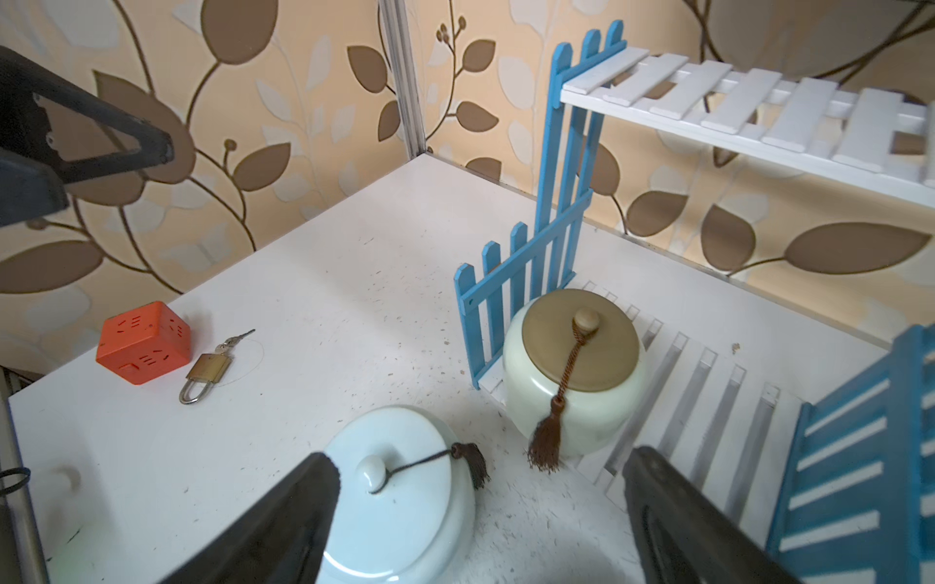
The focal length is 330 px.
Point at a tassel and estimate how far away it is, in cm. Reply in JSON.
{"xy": [547, 436], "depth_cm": 27.0}
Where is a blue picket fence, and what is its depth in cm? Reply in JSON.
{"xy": [826, 558], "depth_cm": 22.0}
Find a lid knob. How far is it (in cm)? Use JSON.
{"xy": [371, 469], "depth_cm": 21.9}
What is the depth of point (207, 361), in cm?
40.6
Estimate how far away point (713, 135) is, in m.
0.190
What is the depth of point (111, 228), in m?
0.460
